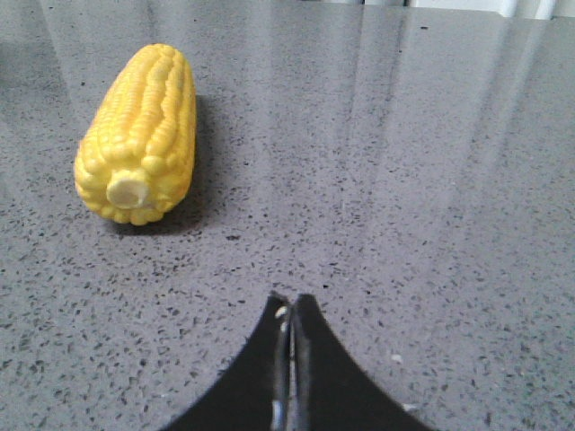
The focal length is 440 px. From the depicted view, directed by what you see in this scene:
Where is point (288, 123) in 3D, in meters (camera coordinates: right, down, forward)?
(-0.001, -0.057, 0.305)

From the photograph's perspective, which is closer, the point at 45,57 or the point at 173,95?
the point at 173,95

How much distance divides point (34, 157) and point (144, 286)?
5.08 inches

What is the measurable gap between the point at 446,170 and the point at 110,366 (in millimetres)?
206

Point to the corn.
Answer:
[139, 130]

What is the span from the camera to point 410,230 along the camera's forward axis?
0.711 feet

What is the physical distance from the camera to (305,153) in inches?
10.70

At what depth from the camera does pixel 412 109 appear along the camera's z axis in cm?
33.4

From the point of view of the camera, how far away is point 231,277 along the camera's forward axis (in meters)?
0.185

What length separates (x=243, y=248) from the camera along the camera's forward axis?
20.1 cm

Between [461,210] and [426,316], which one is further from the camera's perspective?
[461,210]

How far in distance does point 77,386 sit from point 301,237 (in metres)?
0.107

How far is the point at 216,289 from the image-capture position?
179 millimetres

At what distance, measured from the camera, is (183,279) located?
0.601 feet

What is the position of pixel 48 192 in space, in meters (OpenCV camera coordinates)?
(-0.124, -0.007, 0.227)

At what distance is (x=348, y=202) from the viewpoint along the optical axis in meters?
0.233

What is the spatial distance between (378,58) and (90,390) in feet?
1.240

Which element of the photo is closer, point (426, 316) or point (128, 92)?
point (426, 316)
